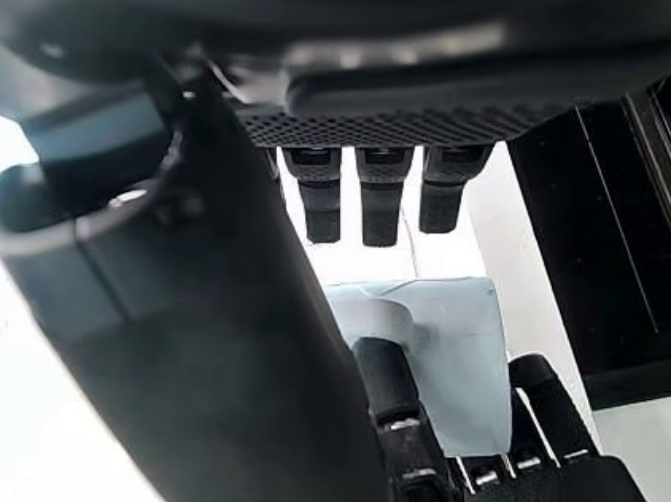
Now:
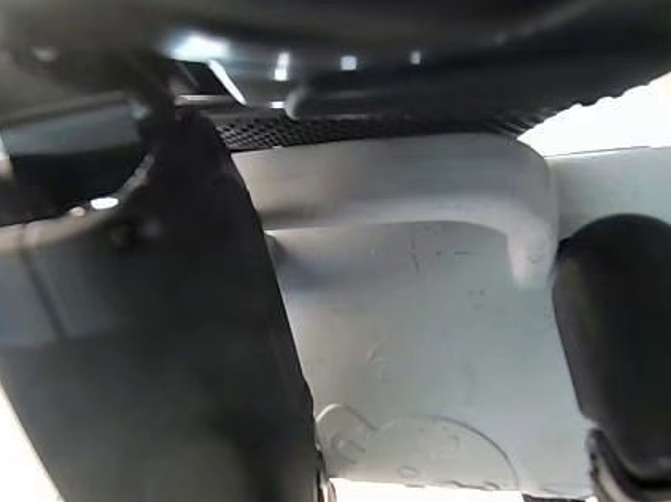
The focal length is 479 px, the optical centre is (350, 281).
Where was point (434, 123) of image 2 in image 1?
on the gripper
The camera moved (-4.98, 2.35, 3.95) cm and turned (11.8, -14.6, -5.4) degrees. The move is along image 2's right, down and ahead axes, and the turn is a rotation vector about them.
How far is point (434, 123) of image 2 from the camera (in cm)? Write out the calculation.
Match in image 1: it moves with the camera, so can't triangulate
Estimated depth ≈ 7.3 cm
